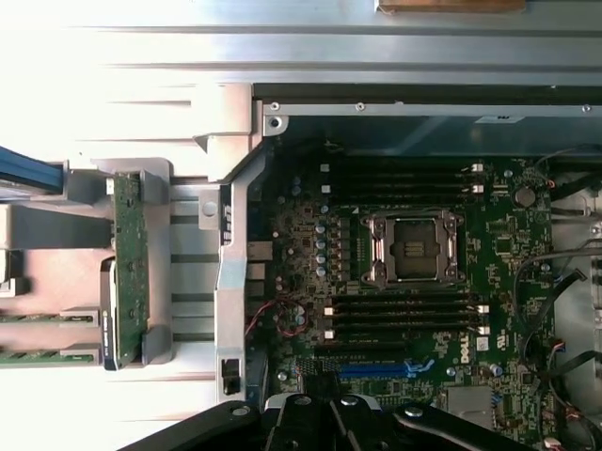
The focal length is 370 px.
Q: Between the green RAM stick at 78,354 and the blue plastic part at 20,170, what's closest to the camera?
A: The blue plastic part
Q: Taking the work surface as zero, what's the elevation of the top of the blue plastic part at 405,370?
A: 3.0 centimetres
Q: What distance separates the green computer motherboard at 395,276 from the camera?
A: 35.2 centimetres
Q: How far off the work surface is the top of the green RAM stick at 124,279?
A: 8.3 centimetres
